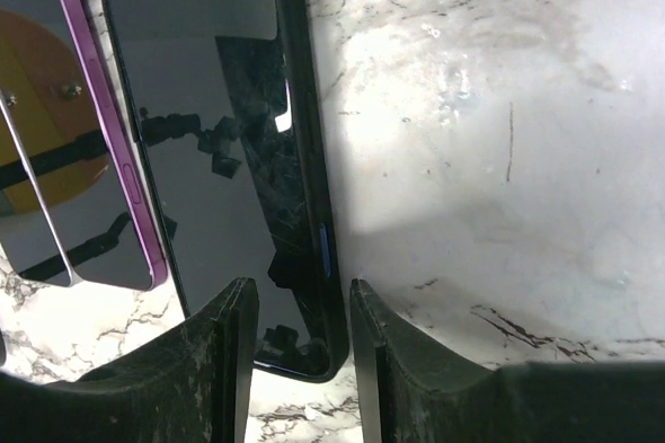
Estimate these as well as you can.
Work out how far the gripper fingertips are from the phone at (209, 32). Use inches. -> The phone at (209, 32) is 3.4 inches away.
